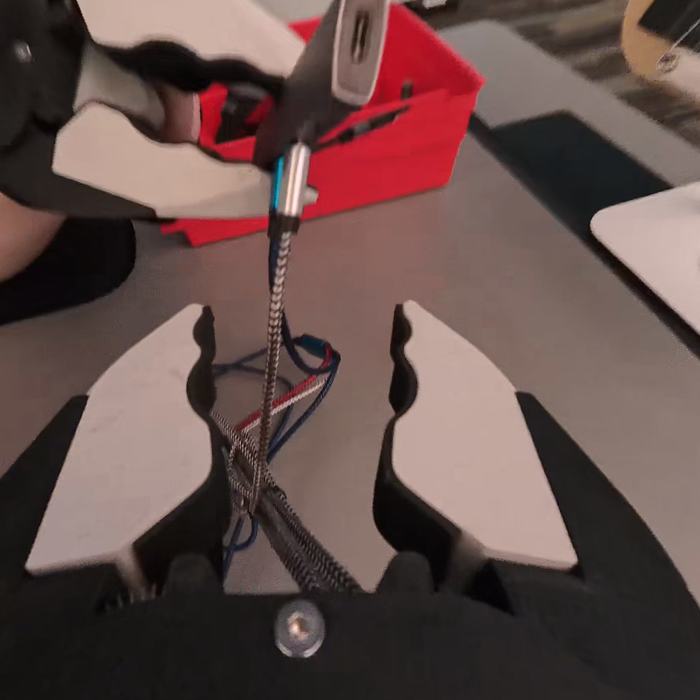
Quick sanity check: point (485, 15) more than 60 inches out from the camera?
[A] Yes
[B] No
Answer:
A
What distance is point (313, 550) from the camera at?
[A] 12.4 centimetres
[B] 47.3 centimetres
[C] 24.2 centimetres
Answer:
A
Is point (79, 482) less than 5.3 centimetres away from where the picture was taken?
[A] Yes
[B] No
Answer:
B
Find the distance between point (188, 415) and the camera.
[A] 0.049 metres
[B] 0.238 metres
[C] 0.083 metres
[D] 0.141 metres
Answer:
C
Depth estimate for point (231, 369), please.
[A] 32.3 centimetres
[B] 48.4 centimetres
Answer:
A
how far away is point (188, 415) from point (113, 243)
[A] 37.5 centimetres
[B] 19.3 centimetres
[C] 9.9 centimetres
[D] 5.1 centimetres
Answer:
A
